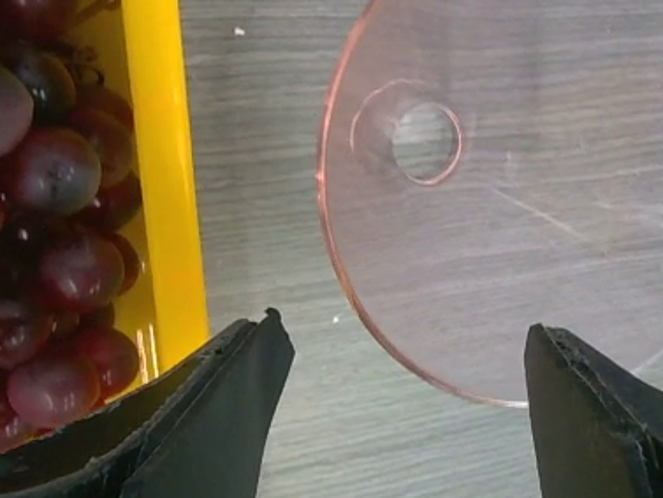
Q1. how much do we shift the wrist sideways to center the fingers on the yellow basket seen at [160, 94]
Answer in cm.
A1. Left 5.5 centimetres.

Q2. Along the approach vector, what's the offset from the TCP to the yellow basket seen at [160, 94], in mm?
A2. Approx. 46 millimetres.

